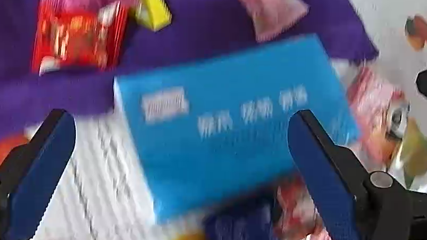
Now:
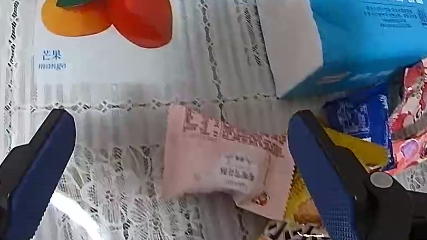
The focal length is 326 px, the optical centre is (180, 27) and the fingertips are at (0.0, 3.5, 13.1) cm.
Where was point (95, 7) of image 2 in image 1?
out of view
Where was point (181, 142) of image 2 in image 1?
out of view
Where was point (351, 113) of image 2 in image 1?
[230, 228]
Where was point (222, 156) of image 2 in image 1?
out of view
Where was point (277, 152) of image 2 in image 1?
out of view
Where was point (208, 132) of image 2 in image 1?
out of view
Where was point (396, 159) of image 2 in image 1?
out of view
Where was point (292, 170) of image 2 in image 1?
out of view
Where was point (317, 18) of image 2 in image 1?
[148, 176]
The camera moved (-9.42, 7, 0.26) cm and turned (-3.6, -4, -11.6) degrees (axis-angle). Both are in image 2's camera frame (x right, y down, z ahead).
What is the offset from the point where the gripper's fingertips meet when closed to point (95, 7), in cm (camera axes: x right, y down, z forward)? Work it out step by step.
In image 1: out of view, so can't triangulate
Depth: about 19.8 cm
Right of the camera = (x - centre x) * depth / focal length = (95 - 180) * 19.8 / 326 = -5.2 cm
Down from the camera = (y - centre y) * depth / focal length = (7 - 27) * 19.8 / 326 = -1.2 cm
Offset = (right, down, depth) - fingertips = (-5.2, -1.2, 19.8) - (0.0, 3.5, 13.1) = (-5.2, -4.7, 6.7) cm
If I closed now, would that point be between the fingertips? no
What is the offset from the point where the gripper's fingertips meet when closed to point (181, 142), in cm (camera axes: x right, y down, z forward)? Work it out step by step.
In image 1: out of view, so can't triangulate
Depth: about 16.3 cm
Right of the camera: about 0.0 cm
Down from the camera: about 6.0 cm
Offset = (right, down, depth) - fingertips = (0.0, 6.0, 16.3) - (0.0, 3.5, 13.1) = (0.0, 2.5, 3.2) cm
If I closed now, would that point be between the fingertips? no
